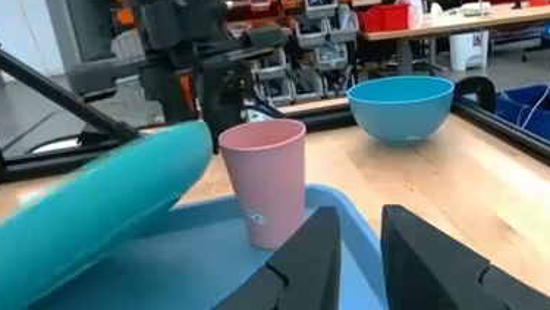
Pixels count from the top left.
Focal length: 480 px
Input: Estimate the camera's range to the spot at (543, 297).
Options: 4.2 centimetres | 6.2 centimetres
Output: 6.2 centimetres
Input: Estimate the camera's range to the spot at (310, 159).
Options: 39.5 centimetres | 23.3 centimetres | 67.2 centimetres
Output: 67.2 centimetres
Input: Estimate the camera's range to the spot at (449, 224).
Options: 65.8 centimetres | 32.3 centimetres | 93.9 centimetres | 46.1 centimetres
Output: 46.1 centimetres
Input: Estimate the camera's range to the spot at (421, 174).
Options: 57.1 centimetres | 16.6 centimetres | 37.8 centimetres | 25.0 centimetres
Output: 57.1 centimetres
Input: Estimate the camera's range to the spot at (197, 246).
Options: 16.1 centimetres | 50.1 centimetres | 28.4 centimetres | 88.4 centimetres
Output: 50.1 centimetres
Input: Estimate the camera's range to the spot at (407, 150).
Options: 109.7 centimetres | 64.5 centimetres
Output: 64.5 centimetres
